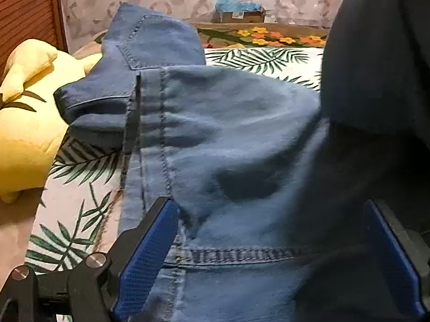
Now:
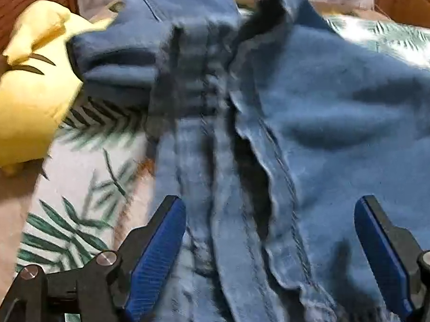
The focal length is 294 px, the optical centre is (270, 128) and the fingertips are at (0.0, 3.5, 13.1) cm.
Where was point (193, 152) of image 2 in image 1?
[155, 173]
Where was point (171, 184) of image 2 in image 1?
[138, 202]
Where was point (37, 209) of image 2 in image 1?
[38, 231]
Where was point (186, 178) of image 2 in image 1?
[149, 195]
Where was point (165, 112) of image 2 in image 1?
[133, 146]
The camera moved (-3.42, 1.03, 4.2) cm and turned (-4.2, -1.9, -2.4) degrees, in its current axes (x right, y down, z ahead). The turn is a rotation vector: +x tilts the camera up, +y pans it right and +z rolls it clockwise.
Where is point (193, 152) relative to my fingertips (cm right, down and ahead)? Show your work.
In image 1: (155, 173)
Lens distortion: too large to triangulate
Estimated depth: about 13.8 cm
Right of the camera = (x - centre x) * depth / focal length = (193 - 270) * 13.8 / 294 = -3.6 cm
Down from the camera = (y - centre y) * depth / focal length = (152 - 128) * 13.8 / 294 = 1.1 cm
From the fingertips = (right, down, depth) - fingertips = (-3.6, 1.1, 13.8) - (0.0, 3.5, 13.1) = (-3.6, -2.4, 0.7) cm
Is that point where the fingertips would close? no
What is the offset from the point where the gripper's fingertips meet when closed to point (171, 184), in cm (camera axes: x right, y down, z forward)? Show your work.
In image 1: (138, 202)
Lens distortion: too large to triangulate
Estimated depth: about 12.7 cm
Right of the camera: about -4.5 cm
Down from the camera: about 2.6 cm
From the fingertips = (right, down, depth) - fingertips = (-4.5, 2.6, 12.7) - (0.0, 3.5, 13.1) = (-4.5, -0.9, -0.4) cm
Is that point where the fingertips would close? maybe
